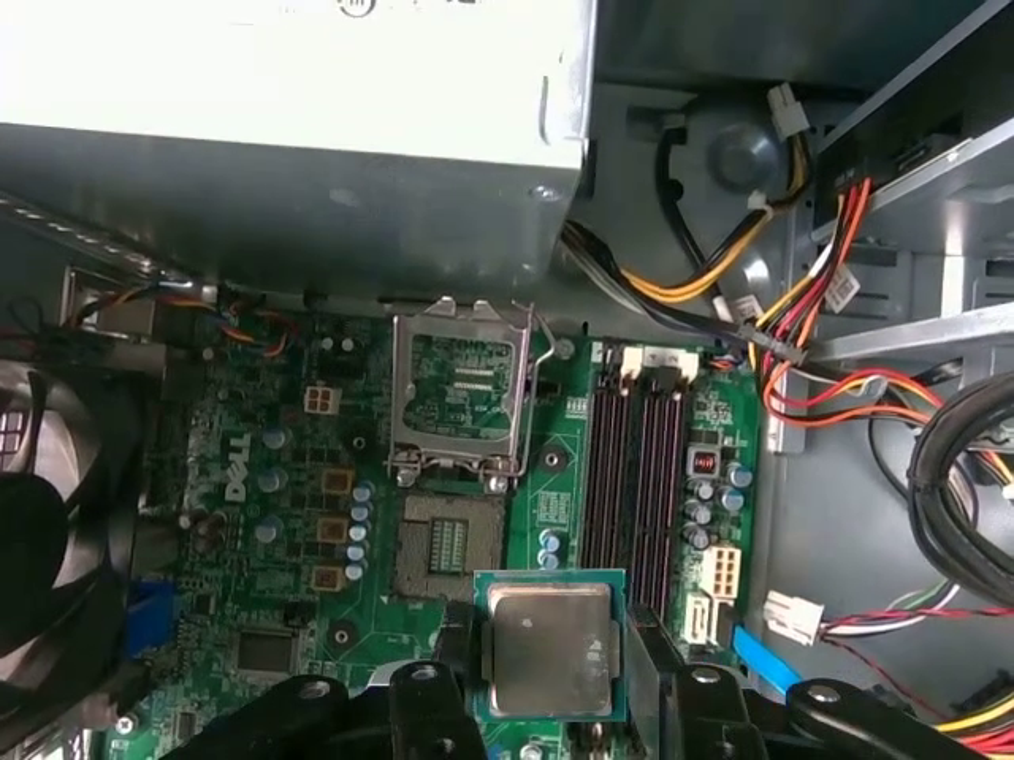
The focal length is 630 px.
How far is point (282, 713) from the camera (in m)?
0.094
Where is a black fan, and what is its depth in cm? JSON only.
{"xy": [40, 554], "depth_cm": 15.3}
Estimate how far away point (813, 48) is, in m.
0.225
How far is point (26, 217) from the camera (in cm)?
16.3
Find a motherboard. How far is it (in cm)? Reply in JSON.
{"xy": [328, 545], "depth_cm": 24.1}
